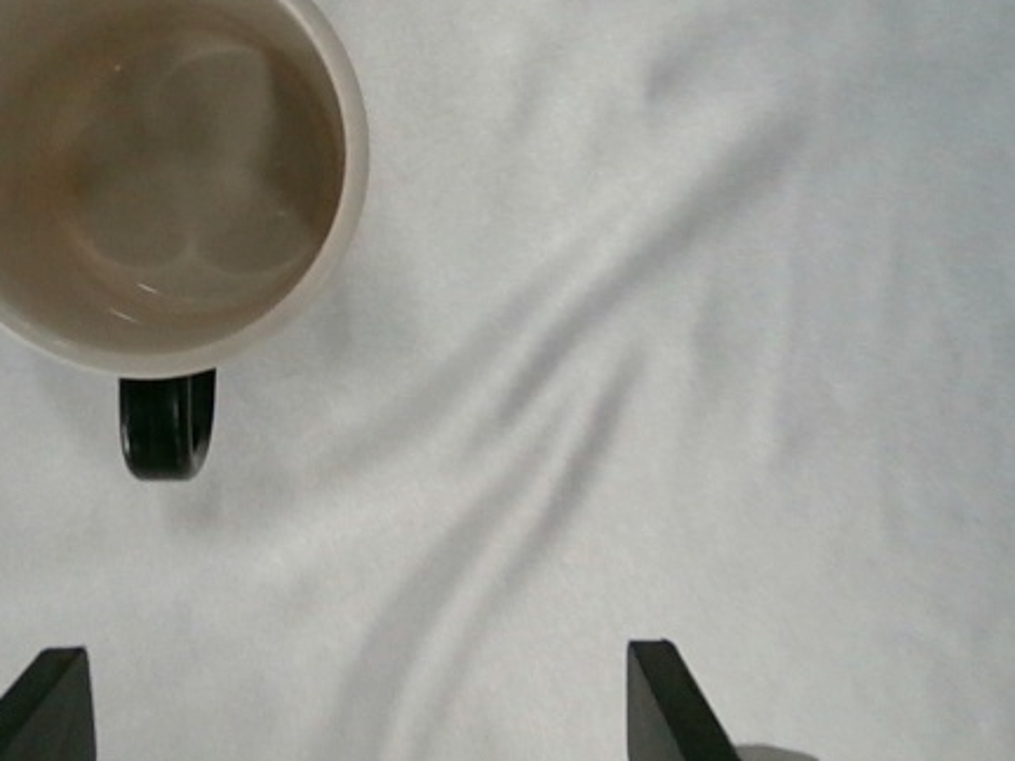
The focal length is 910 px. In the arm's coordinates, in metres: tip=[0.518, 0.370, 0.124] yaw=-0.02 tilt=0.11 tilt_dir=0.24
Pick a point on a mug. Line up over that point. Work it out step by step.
Mug: pixel (142, 132)
Spot straight below the gripper: (343, 488)
Offset right in the picture: about -0.055 m
Offset up in the picture: about 0.106 m
Picture right, in the arm's axes = (cos(yaw), sin(yaw)) = (cos(-0.02), sin(-0.02)) = (1.000, -0.020)
Picture up, in the arm's axes = (-sin(yaw), cos(yaw)) = (0.020, 1.000)
Move = offset right * picture right + offset up * picture up = -0.055 * (1.000, -0.020) + 0.106 * (0.020, 1.000) = (-0.053, 0.107) m
Target = tip + move = (0.518, 0.370) + (-0.053, 0.107) = (0.465, 0.477) m
Distance to move = sqrt((-0.053)^2 + 0.107^2) = 0.119 m
Lined up before the move (within 0.02 m)? 0.119 >= 0.02, so no
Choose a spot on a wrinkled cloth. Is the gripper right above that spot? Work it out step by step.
Wrinkled cloth: pixel (736, 327)
Spot straight below the gripper: (343, 488)
Offset right in the picture: about 0.124 m
Offset up in the picture: about 0.046 m
Picture right, in the arm's axes = (cos(yaw), sin(yaw)) = (cos(-0.02), sin(-0.02)) = (1.000, -0.020)
Picture up, in the arm's axes = (-sin(yaw), cos(yaw)) = (0.020, 1.000)
Move = offset right * picture right + offset up * picture up = 0.124 * (1.000, -0.020) + 0.046 * (0.020, 1.000) = (0.125, 0.044) m
Target = tip + move = (0.518, 0.370) + (0.125, 0.044) = (0.643, 0.414) m
Distance to move = sqrt(0.125^2 + 0.044^2) = 0.133 m
Lined up (within 0.02 m)? 0.133 >= 0.02, so no
